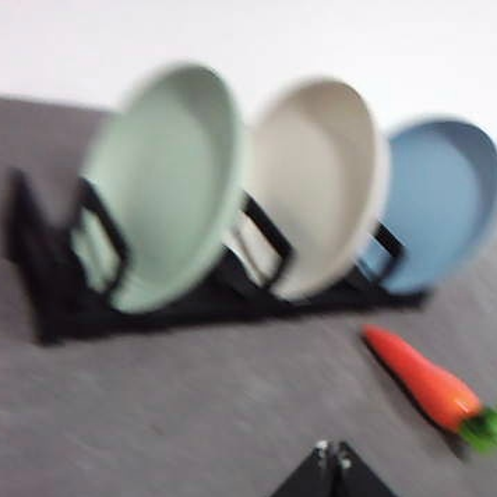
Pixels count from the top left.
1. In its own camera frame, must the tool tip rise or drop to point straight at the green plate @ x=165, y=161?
Up.
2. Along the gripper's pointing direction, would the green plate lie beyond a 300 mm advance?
Yep.
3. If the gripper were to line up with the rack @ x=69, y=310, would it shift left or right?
Left.
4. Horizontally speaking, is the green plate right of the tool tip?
Nope.
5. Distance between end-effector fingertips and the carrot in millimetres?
Approx. 425 mm.
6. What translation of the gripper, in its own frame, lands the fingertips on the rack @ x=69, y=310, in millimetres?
Left: 193 mm, down: 74 mm and forward: 328 mm.
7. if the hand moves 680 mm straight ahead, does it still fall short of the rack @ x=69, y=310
Nope.
